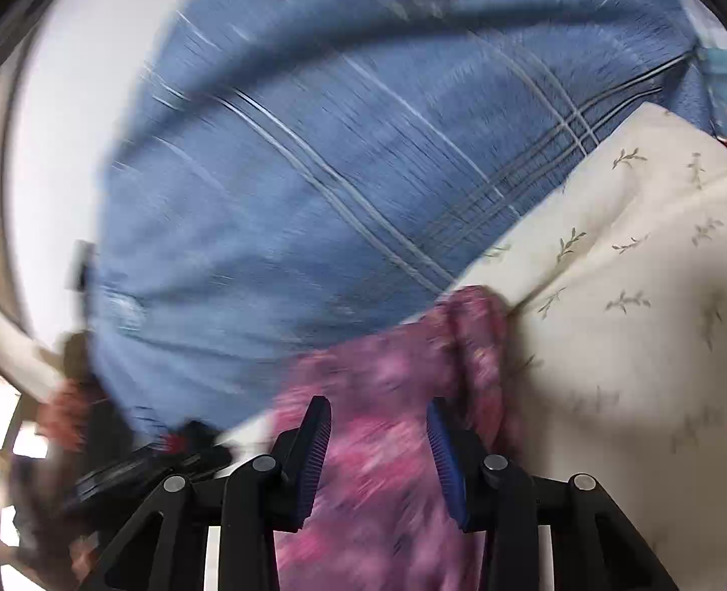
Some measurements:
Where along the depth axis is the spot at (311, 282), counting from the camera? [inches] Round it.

roughly 10 inches

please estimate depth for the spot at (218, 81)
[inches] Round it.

roughly 8 inches

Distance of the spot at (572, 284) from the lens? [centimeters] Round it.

roughly 16 centimeters

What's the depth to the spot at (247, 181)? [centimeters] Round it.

roughly 24 centimeters

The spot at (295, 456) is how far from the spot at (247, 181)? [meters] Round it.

roughly 0.23 meters

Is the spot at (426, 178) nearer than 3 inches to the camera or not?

nope

